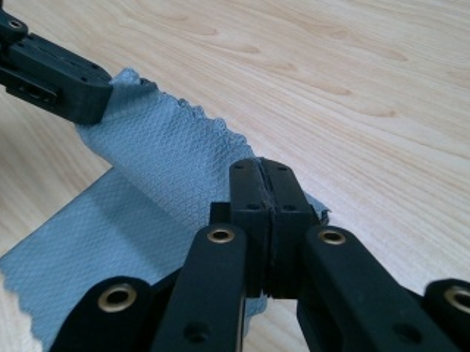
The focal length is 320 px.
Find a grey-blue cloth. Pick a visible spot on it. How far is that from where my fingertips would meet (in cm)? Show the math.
Where the fingertips would meet: at (256, 194), depth ~ 11.2 cm
Grey-blue cloth: at (121, 232), depth ~ 17.4 cm
Forward = object depth - fingertip depth = 17.4 - 11.2 = 6.2 cm
Right of the fingertips ~ -6.9 cm
Down from the fingertips ~ 2.4 cm
Total distance = sqrt(forward**2 + right**2 + down**2) = sqrt(6.2**2 + (-6.9)**2 + 2.4**2) = 9.6 cm
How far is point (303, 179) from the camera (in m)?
0.184
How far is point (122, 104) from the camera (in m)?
0.147
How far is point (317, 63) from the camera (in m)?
0.245
